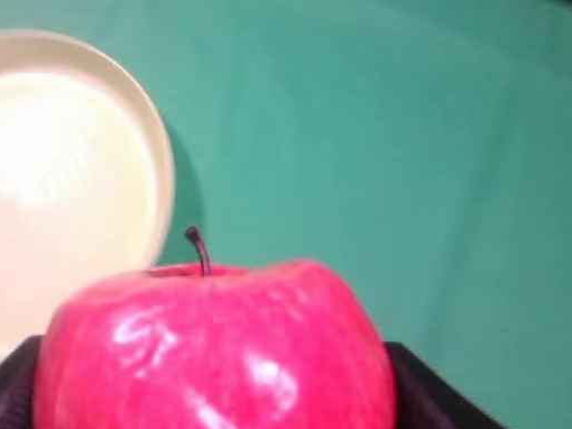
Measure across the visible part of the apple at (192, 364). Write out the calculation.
True size ~ 6.4 cm
Edge pixels: (38, 364), (390, 364)
Size in pixels = 390 - 38 = 352 px
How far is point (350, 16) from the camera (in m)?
0.318
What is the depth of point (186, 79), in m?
0.317
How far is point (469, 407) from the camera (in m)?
0.090
